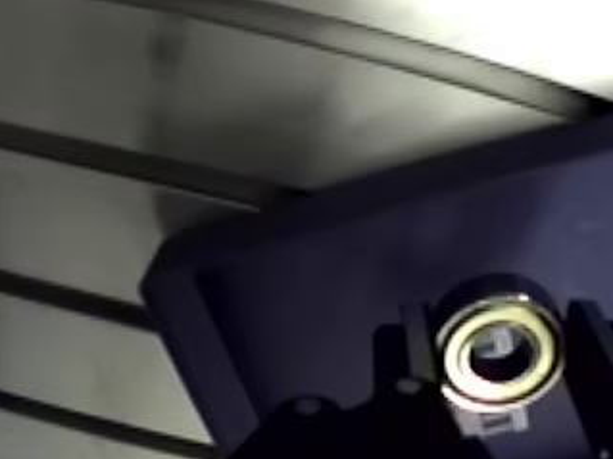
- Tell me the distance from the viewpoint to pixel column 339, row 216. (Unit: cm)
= 18.6
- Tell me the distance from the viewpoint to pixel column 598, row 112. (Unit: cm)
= 20.7
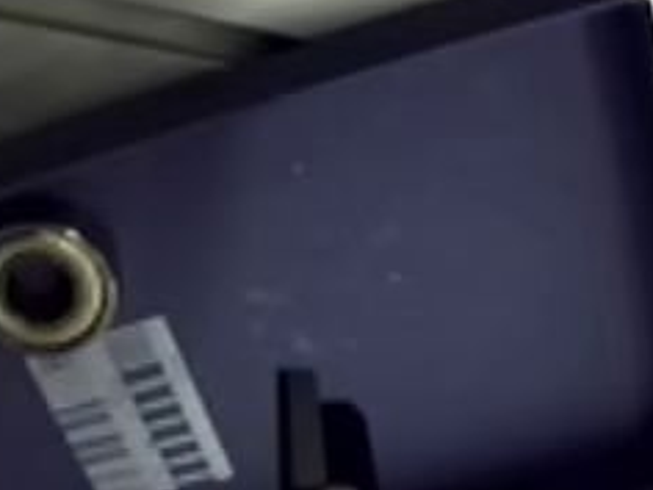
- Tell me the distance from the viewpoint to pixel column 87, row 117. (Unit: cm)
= 22.0
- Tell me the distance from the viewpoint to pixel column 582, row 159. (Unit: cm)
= 23.2
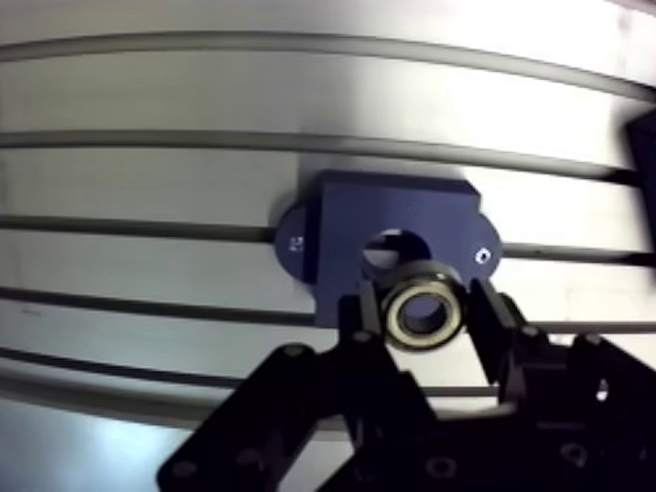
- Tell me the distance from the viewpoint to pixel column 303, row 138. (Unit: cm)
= 24.9
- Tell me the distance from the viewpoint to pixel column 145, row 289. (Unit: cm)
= 27.6
